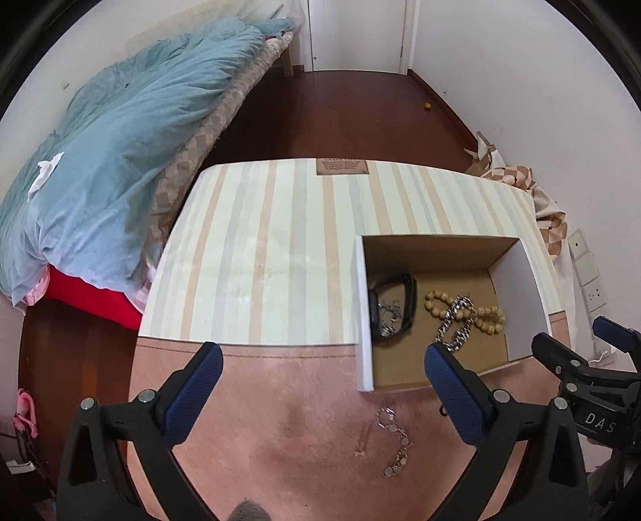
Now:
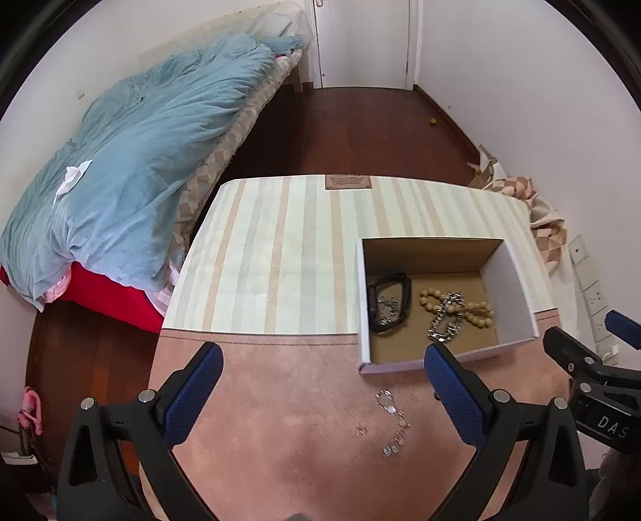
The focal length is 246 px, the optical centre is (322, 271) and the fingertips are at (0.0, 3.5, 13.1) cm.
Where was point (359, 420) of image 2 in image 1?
[357, 440]
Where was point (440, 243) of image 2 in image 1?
[449, 241]
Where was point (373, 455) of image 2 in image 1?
[372, 476]
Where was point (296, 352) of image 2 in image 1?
[285, 366]
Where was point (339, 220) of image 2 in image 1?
[332, 210]
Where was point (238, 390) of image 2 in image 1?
[222, 408]
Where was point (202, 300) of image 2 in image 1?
[179, 304]
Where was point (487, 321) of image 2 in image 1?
[497, 327]
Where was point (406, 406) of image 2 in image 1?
[408, 423]
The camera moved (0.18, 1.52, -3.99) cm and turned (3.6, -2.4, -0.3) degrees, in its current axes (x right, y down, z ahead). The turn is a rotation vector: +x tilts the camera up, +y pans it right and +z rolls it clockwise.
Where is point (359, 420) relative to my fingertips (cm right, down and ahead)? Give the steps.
Match in image 1: (357, 440)
Lens distortion: too large to triangulate
Estimated depth ≈ 21.1 cm
Right of the camera ≈ 3.6 cm
Down from the camera ≈ 14.8 cm
Offset = (right, down, depth) − fingertips = (3.6, 14.8, 21.1) − (0.0, 3.5, 13.1) = (3.6, 11.3, 8.0) cm
Between the fingers? no
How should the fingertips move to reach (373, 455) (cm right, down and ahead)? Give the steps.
Match in image 1: (372, 476)
Lens distortion: too large to triangulate
Estimated depth ≈ 18.9 cm
Right of the camera ≈ 5.0 cm
Down from the camera ≈ 18.2 cm
Offset = (right, down, depth) − fingertips = (5.0, 18.2, 18.9) − (0.0, 3.5, 13.1) = (5.0, 14.7, 5.8) cm
Between the fingers? no
